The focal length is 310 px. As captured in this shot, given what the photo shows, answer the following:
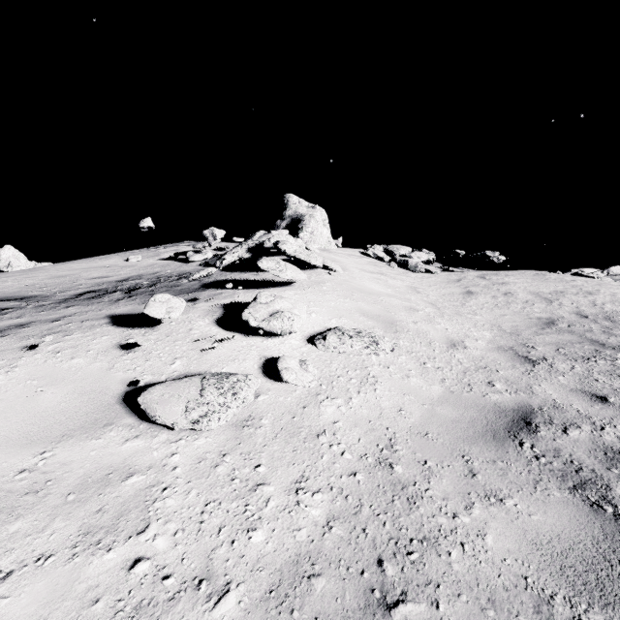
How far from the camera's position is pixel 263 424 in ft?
9.83

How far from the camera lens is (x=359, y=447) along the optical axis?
2.83m

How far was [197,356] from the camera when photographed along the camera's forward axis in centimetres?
395

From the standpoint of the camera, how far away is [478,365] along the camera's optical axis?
488cm

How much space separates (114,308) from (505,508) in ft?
20.3

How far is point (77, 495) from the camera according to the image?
2.16m

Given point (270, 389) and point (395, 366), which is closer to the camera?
point (270, 389)

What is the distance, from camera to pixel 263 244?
30.0 ft

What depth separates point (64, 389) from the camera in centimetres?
321

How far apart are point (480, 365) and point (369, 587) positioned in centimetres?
404

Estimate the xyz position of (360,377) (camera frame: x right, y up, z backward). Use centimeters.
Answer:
(63, -83, -381)

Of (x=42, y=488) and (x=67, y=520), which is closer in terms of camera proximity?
(x=67, y=520)

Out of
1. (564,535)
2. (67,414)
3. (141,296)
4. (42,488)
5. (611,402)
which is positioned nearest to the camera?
(564,535)

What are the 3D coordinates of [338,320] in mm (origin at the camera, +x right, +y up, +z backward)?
(480, -171, -5207)

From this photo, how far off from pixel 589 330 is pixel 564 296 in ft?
11.0

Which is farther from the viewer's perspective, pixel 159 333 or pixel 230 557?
pixel 159 333

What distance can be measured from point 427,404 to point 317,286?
11.8ft

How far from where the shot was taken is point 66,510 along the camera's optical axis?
6.72 ft

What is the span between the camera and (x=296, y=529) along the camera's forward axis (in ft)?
6.66

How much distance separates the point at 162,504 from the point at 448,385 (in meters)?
3.53

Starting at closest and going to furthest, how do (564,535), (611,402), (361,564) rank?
(361,564) < (564,535) < (611,402)

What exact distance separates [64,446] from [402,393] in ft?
11.0

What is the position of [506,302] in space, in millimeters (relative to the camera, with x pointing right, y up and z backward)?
(5784, 214, -9141)
